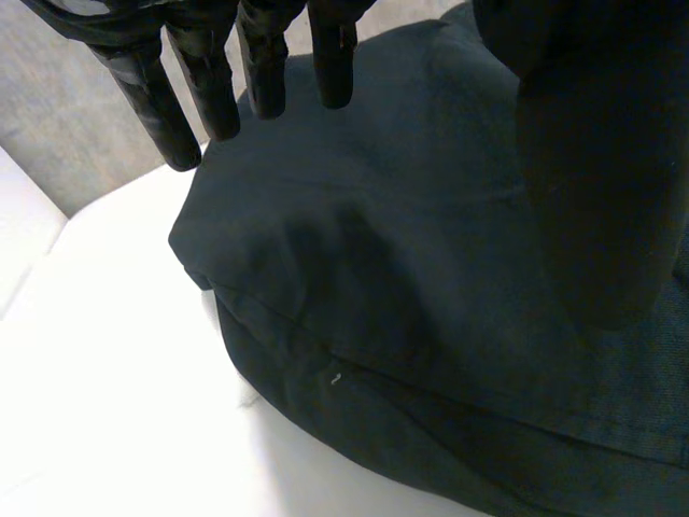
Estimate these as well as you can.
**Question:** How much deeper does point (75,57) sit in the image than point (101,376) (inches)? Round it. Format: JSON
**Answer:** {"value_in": 10}

